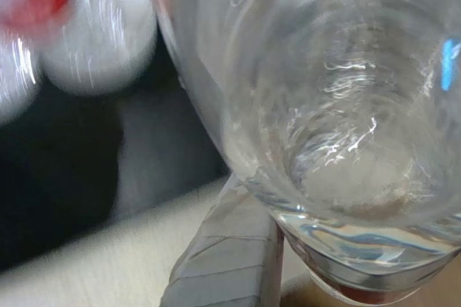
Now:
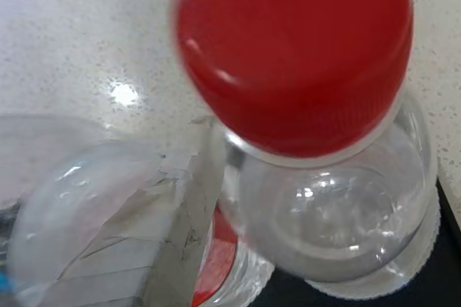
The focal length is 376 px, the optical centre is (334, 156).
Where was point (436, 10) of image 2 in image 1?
out of view
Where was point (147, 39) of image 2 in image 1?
out of view
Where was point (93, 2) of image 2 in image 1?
out of view
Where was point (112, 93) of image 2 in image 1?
out of view
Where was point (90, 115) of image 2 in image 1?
out of view
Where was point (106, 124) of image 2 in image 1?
out of view
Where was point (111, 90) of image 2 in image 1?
out of view
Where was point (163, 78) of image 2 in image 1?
out of view
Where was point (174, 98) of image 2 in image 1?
out of view
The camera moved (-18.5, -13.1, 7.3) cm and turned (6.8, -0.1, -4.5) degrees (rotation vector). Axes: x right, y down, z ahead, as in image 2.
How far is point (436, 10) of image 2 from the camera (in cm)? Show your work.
In image 1: out of view, so can't triangulate
Depth by eye ≈ 25.6 cm
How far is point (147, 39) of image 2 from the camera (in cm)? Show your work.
In image 1: out of view, so can't triangulate
Depth by eye ≈ 27.0 cm
